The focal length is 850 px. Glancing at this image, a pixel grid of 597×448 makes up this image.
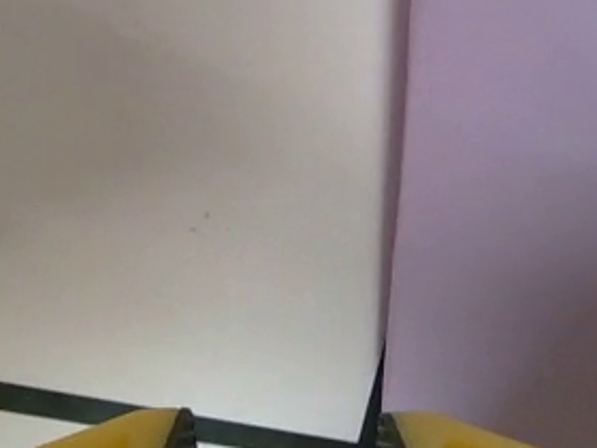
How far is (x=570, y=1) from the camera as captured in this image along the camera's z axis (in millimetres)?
160

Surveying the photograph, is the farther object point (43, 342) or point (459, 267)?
point (459, 267)

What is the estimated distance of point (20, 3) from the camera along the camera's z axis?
0.114m

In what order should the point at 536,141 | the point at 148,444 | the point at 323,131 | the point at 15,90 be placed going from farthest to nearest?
the point at 536,141 → the point at 323,131 → the point at 15,90 → the point at 148,444

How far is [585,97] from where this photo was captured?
0.164 m

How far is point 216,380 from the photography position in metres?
0.135

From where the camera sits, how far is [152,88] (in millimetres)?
124

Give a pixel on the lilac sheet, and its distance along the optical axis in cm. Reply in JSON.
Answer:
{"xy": [578, 225], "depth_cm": 16.6}

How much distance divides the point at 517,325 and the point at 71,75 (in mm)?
94

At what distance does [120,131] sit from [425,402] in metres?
0.073

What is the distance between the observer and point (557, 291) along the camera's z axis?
0.166 m

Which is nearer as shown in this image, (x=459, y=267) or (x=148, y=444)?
(x=148, y=444)

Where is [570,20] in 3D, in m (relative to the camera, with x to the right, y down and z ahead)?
(0.052, -0.039, 0.160)

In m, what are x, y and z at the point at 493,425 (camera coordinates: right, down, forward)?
(0.036, 0.037, 0.162)

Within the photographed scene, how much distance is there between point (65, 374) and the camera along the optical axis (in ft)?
0.404

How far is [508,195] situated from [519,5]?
35 millimetres

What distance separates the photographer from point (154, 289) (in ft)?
0.420
